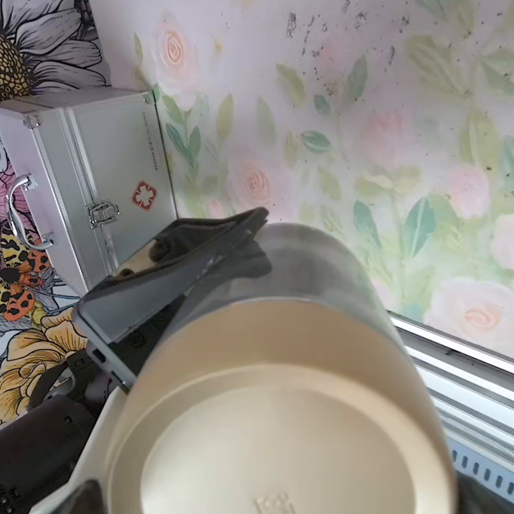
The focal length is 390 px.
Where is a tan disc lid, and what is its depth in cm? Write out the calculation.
Location: (281, 490)
Edges: (111, 451), (447, 451)
Size in the image = 447 - 111 = 336 px
True size ≈ 6.9 cm
Depth = focal length · true size / size in the image = 390 · 6.9 / 336 = 8.0 cm
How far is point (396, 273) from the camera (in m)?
0.367
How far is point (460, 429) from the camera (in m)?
0.391
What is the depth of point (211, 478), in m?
0.083
